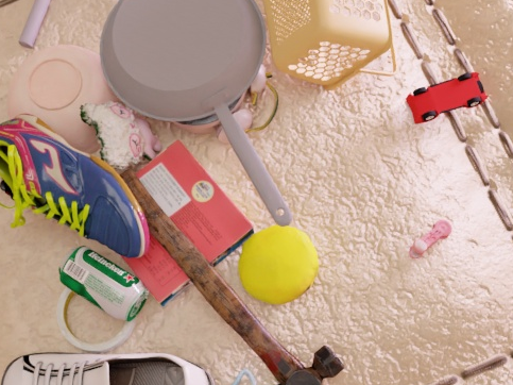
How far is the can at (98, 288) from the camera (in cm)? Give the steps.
Edges: (66, 259), (142, 308)
Physical size: about 10.3 cm
Apparent size = sqrt((142 - 66)^2 + (308 - 259)^2) = 90 px
Focal length: about 970 px
Distance = focal length * physical size / apparent size = 970 * 10.3 / 90 = 111.0 cm
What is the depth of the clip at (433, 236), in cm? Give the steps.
Edges: (409, 255), (451, 222)
Physical size: about 6.0 cm
Apparent size = sqrt((451 - 409)^2 + (255 - 222)^2) = 53 px
Distance = focal length * physical size / apparent size = 970 * 6.0 / 53 = 109.8 cm
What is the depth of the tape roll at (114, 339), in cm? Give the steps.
Edges: (57, 303), (129, 338)
Physical size: about 9.4 cm
Apparent size = sqrt((129 - 57)^2 + (338 - 303)^2) = 80 px
Distance = focal length * physical size / apparent size = 970 * 9.4 / 80 = 114.0 cm
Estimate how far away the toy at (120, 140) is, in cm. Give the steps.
Edges: (105, 102), (137, 165)
Physical size: about 8.4 cm
Apparent size = sqrt((137 - 105)^2 + (165 - 102)^2) = 71 px
Distance = focal length * physical size / apparent size = 970 * 8.4 / 71 = 114.8 cm
